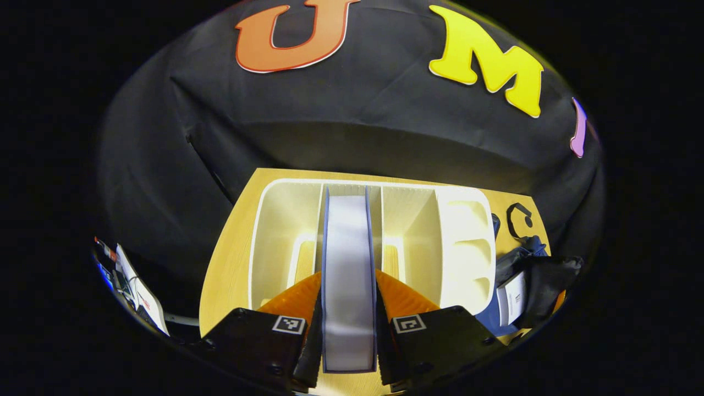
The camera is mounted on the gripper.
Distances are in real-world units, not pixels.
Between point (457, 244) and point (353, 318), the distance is 18 centimetres.
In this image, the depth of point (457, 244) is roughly 20 centimetres.
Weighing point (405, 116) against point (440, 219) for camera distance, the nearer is point (440, 219).
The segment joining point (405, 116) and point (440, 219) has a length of 27 centimetres.
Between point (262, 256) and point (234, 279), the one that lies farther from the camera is point (234, 279).
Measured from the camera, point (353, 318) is 9 centimetres away.
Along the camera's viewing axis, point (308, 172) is 48 centimetres out.
